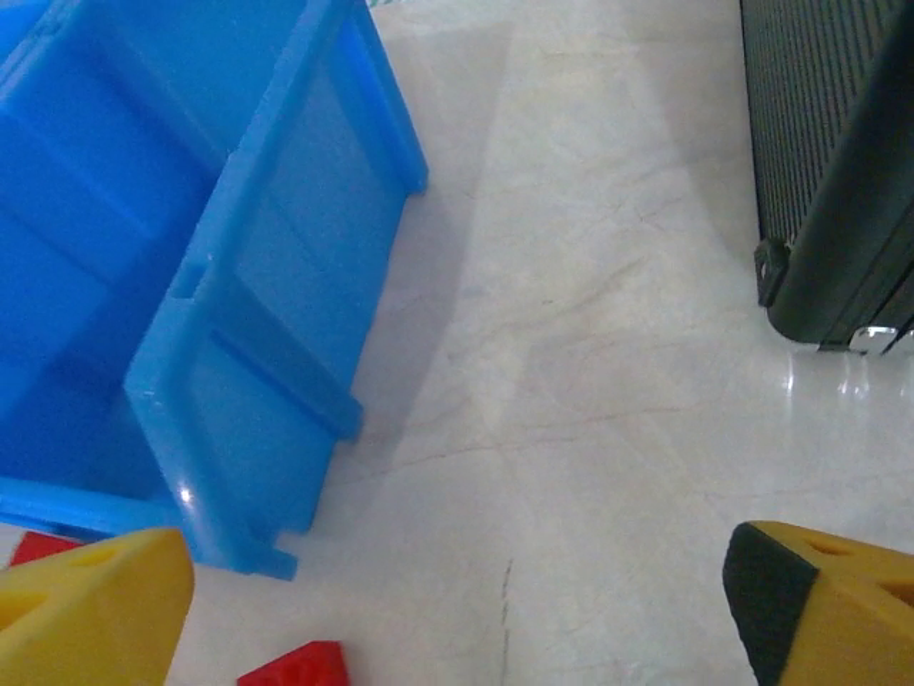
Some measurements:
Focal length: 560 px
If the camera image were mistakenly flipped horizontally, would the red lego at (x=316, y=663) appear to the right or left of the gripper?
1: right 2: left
1
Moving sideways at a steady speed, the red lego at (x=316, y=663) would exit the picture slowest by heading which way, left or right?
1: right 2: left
1
